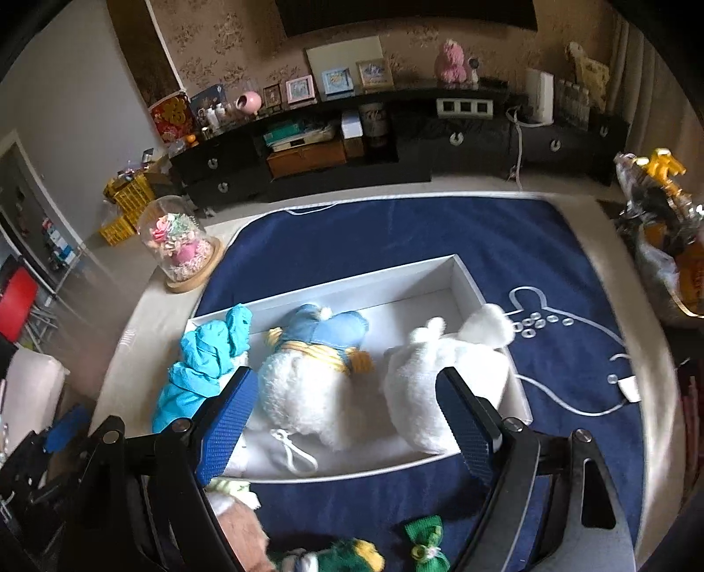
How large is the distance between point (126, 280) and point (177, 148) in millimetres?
891

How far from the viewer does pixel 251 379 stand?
0.358 ft

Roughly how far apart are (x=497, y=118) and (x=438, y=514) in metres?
1.212

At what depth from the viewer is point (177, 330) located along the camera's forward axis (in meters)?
0.339

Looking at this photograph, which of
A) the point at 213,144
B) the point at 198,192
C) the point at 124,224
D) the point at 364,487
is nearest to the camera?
the point at 364,487

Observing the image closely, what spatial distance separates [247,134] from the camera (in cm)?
97.6

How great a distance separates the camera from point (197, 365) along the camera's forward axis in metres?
0.189

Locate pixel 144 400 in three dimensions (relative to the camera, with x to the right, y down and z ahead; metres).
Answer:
(-0.273, 0.140, 0.276)

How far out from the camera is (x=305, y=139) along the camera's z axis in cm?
106.7

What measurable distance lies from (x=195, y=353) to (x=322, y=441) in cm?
12.3

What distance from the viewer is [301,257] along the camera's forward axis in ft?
1.198

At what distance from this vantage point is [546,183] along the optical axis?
2.883 feet

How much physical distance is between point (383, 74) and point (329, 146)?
1.374ft

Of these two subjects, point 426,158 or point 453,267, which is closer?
point 453,267

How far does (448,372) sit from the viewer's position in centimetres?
10.1

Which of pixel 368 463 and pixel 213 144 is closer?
pixel 368 463

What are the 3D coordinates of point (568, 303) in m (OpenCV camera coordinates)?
(0.255, 0.006, 0.227)

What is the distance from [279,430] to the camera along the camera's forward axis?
7.55 inches

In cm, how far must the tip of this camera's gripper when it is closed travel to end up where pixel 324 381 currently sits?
7.4

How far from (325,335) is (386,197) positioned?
28.3 centimetres

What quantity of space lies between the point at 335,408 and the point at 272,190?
1218 mm

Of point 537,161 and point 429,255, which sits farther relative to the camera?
point 537,161

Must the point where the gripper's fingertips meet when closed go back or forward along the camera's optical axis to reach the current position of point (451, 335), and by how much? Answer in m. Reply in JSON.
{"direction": "forward", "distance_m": 0.057}

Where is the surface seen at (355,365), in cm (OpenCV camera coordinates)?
(1.0, 5.5, 21.6)

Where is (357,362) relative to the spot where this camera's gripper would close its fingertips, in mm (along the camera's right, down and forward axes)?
(10, 17, 88)

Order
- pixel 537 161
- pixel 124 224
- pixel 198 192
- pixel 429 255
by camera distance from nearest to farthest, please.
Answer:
pixel 429 255
pixel 537 161
pixel 198 192
pixel 124 224

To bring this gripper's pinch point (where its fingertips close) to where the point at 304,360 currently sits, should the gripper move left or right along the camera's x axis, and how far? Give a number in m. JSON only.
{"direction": "left", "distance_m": 0.031}
